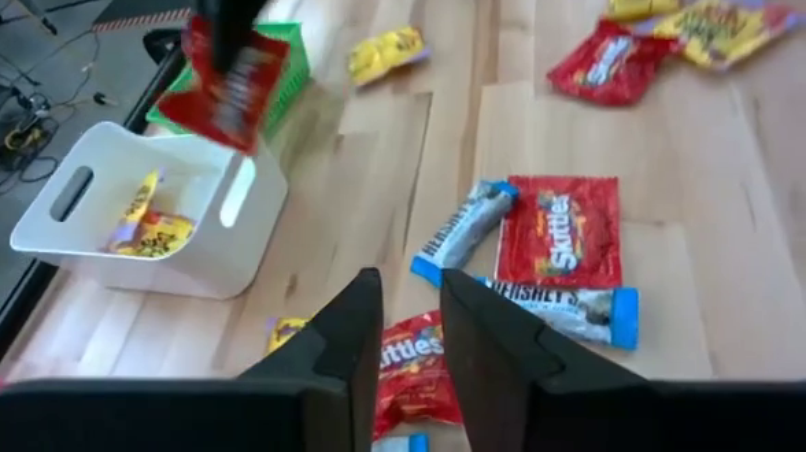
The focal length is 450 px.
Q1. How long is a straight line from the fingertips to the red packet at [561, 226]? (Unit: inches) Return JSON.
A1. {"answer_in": 8}

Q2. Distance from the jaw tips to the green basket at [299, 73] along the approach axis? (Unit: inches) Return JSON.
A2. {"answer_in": 15}

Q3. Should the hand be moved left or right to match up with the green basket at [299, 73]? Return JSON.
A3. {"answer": "left"}

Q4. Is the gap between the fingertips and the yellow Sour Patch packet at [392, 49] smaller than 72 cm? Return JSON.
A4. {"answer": true}

